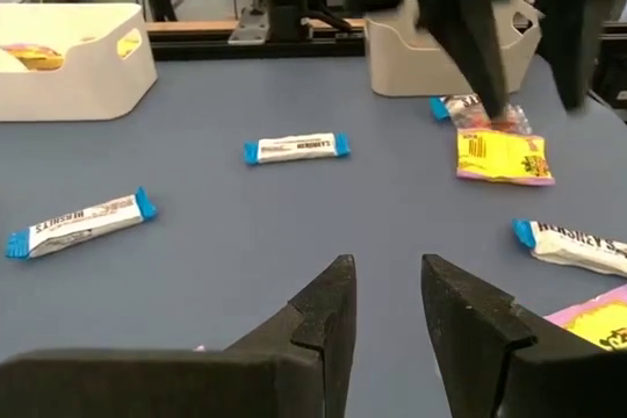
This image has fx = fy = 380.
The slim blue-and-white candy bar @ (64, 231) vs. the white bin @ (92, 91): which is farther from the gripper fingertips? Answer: The white bin.
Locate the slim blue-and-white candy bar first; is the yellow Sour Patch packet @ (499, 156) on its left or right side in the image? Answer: Right.
